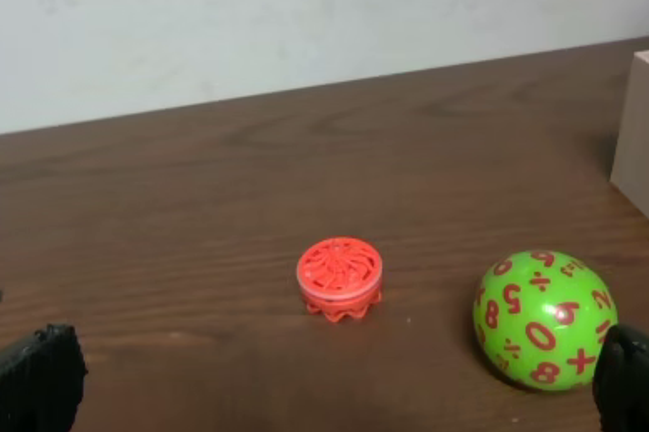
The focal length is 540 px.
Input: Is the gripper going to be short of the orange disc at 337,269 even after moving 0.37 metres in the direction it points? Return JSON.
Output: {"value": false}
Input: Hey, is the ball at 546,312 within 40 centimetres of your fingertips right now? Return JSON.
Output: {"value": true}
